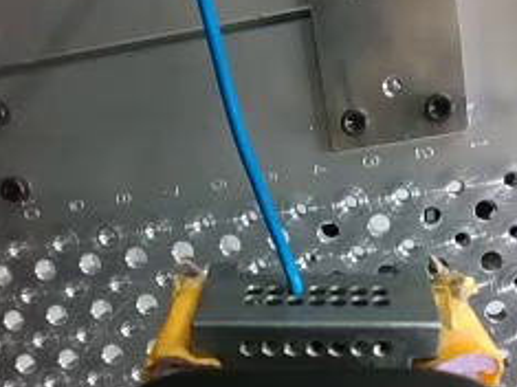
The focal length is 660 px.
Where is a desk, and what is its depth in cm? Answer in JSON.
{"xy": [16, 352], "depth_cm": 29.0}
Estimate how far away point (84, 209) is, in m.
0.271
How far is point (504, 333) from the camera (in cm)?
27.8
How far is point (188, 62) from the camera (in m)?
0.254
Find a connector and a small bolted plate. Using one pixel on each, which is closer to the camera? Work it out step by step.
Connector: at (313, 339), depth ≈ 11.1 cm
Small bolted plate: at (390, 60), depth ≈ 24.5 cm
Comparison: 11.1 < 24.5
Closer to the camera: connector
